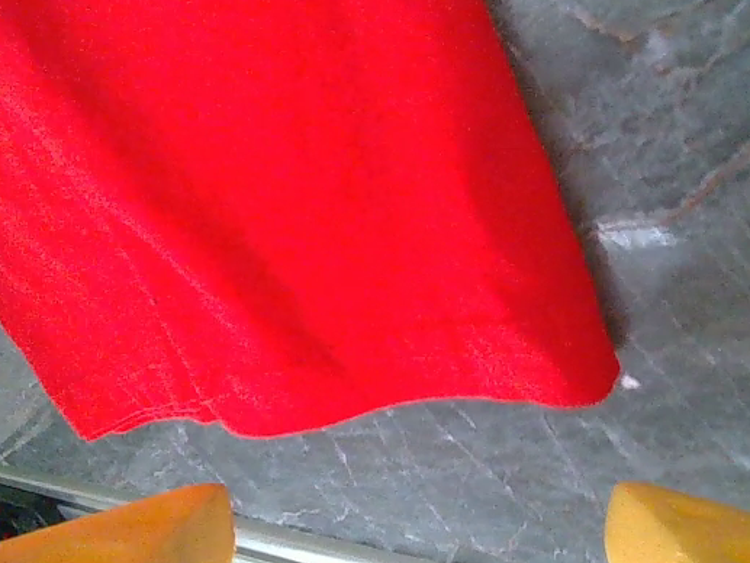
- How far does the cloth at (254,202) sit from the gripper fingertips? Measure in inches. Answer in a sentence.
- Measured from the fingertips, the cloth is 3.0 inches away.
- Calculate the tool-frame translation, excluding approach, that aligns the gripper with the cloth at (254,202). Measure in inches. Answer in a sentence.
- Aligning the claw with the cloth at (254,202) in the gripper's own frame takes 1.5 inches to the left and 1.4 inches up.
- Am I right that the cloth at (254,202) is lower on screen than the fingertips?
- No.
